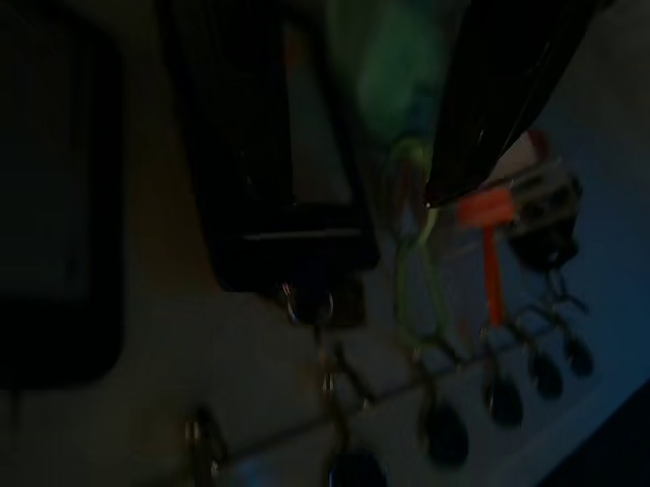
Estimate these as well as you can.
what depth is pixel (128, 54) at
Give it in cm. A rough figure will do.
About 12 cm from the camera.

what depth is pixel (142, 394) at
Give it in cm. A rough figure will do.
About 9 cm from the camera.

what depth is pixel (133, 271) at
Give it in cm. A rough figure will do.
About 10 cm from the camera.

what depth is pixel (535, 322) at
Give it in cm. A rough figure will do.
About 21 cm from the camera.

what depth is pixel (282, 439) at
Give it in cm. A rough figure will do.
About 11 cm from the camera.

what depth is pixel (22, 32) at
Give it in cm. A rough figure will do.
About 10 cm from the camera.

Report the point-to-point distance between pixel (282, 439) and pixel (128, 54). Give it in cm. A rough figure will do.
About 12 cm, straight-line.

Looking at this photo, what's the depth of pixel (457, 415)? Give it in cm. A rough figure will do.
Looks like 15 cm.

